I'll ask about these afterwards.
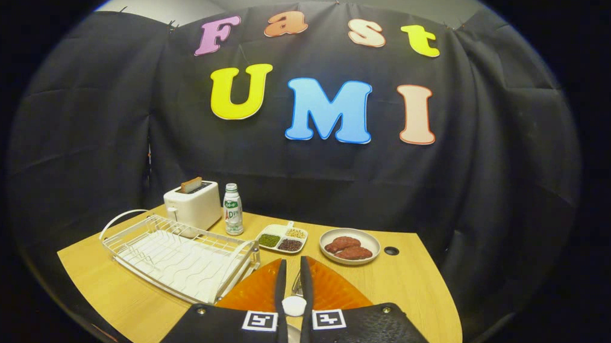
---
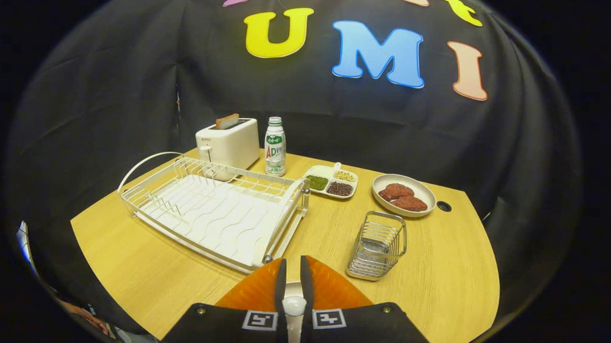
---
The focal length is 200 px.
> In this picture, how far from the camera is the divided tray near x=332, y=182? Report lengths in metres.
Around 0.571 metres
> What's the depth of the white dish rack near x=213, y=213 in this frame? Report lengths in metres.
Around 0.410 metres
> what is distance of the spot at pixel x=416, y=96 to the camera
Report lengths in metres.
Around 0.593 metres
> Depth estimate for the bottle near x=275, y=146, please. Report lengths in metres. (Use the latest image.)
Around 0.546 metres
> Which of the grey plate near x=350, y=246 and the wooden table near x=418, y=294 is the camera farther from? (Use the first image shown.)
The grey plate
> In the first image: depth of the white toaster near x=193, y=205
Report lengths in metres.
Around 0.532 metres
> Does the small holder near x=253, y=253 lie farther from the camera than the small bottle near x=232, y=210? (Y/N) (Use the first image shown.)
N
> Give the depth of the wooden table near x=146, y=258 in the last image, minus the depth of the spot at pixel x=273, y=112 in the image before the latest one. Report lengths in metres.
-0.514 metres
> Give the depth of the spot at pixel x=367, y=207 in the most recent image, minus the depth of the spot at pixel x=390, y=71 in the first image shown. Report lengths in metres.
-0.202 metres
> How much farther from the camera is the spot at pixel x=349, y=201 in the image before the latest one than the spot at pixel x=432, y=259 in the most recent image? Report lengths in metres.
0.501 metres
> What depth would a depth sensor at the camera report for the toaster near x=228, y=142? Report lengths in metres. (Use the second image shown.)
Around 0.497 metres
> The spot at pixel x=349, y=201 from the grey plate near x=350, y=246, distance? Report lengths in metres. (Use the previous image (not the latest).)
Around 0.269 metres
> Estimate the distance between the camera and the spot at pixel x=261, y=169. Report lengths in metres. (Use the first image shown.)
Around 0.832 metres
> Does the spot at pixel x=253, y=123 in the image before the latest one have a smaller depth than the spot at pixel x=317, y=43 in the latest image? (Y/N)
N
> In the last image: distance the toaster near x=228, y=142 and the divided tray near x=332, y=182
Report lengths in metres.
Around 0.320 metres
